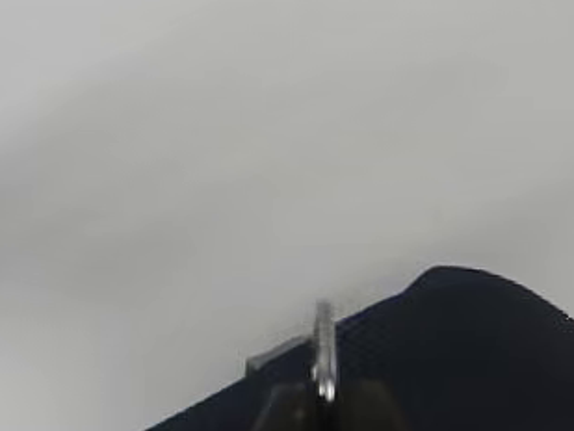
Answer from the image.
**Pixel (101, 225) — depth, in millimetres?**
541 mm

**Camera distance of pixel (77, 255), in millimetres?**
530 mm

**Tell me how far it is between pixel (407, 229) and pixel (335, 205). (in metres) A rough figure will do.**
0.05 m

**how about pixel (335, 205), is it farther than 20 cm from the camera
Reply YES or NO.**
YES

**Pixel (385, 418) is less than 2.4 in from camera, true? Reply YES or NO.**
NO

